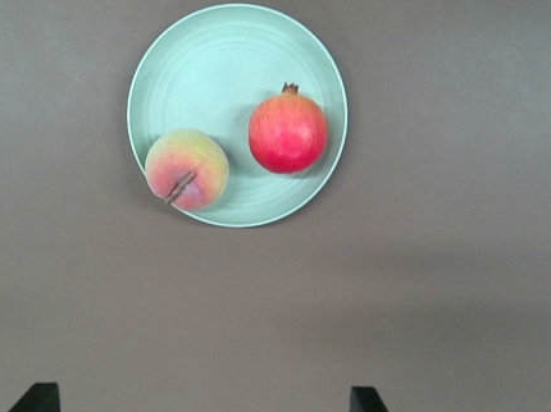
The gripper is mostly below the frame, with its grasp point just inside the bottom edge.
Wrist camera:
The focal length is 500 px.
[request] How far is it, along the gripper's heading, from the fingertips to the pomegranate at pixel (288, 124) in cm?
[reply] 30 cm.
[request] For the gripper to line up with the peach, what vertical move in the gripper frame is needed in cm?
[reply] Roughly 7 cm up.
[request] Quick sanity check: is the green plate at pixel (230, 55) closer than 17 cm to the end effector tips?
[reply] no
